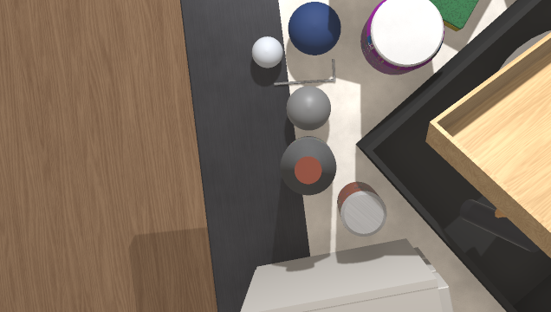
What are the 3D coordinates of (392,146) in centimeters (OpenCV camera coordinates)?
(15.1, -1.3, 106.4)

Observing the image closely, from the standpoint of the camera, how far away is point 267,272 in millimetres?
1026

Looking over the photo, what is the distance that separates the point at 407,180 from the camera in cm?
106.5

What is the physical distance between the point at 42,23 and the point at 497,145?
4.598 ft

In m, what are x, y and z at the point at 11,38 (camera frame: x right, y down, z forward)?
(-0.637, -0.283, 1.969)

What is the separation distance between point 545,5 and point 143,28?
112.8 centimetres

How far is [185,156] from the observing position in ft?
6.45

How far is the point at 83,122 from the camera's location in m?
1.97

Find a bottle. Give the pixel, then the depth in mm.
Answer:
(308, 165), 900 mm

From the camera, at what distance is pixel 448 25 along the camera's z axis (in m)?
1.04

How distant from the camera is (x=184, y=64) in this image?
1955 millimetres

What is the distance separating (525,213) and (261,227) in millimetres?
400

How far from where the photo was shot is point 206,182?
42.54 inches

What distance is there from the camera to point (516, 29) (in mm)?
1049

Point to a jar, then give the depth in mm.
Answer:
[402,34], 917 mm

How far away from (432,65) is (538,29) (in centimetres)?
14.0

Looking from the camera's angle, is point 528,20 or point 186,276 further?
point 186,276
